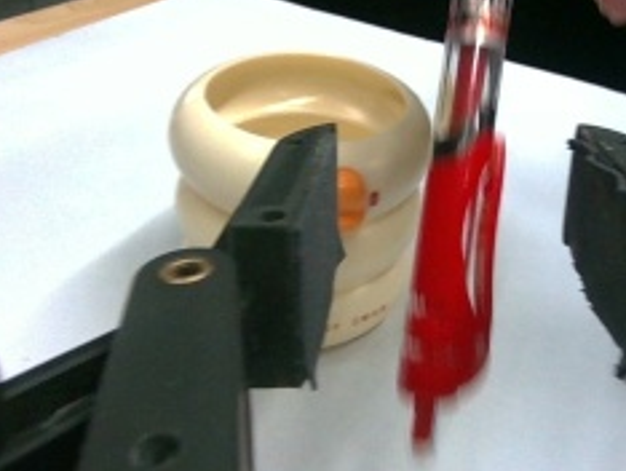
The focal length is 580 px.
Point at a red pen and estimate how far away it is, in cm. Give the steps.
Position in the image: (450, 298)
Edges: (434, 154), (500, 163)
Apparent size = sqrt((500 - 434)^2 + (163 - 154)^2) = 67 px
Real size: about 1.3 cm
Depth = focal length * real size / apparent size = 580 * 1.3 / 67 = 11.3 cm
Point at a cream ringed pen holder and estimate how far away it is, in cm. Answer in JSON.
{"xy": [266, 95], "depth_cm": 26.3}
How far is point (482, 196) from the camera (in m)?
0.113
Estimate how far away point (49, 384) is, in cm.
6.3
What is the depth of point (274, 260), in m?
0.075
